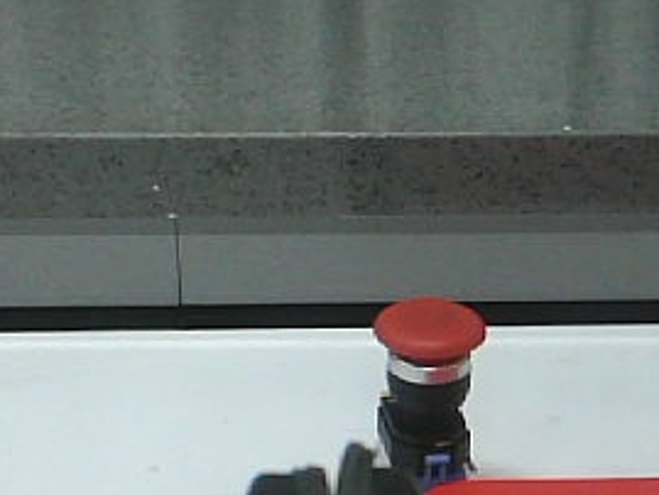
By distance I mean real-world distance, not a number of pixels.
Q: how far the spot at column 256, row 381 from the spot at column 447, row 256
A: approximately 11.4 centimetres
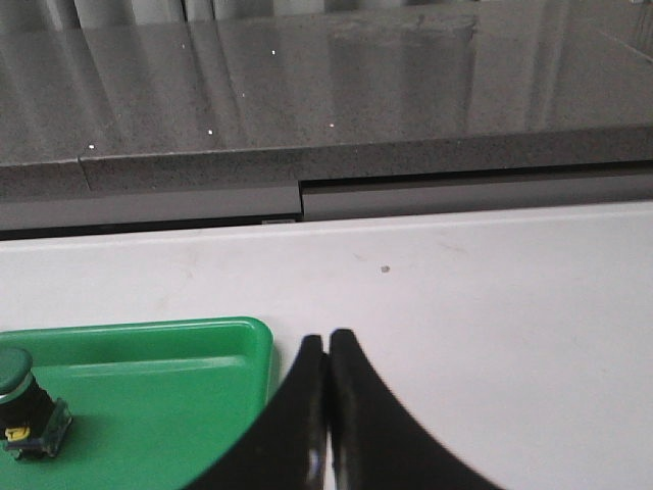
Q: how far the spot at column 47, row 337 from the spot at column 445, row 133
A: approximately 41.5 centimetres
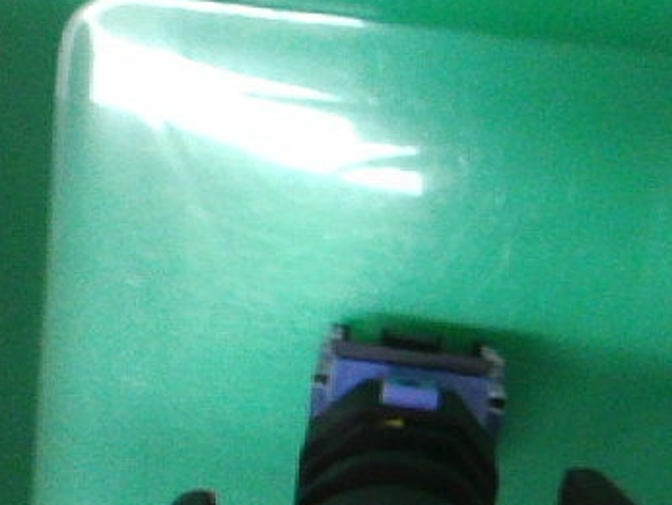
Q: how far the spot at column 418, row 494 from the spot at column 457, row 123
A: approximately 7.7 centimetres
